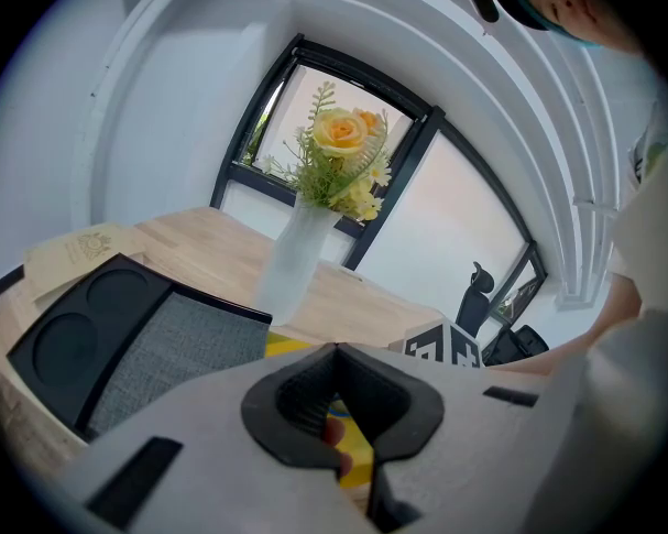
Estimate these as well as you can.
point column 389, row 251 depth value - 107.7 cm.
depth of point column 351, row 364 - 8.5 cm.
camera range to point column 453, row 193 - 95.0 cm.
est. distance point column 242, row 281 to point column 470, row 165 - 149.2 cm.
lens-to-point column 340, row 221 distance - 95.1 cm.
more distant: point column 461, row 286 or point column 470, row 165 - Point column 461, row 286.
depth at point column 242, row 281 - 35.8 cm.
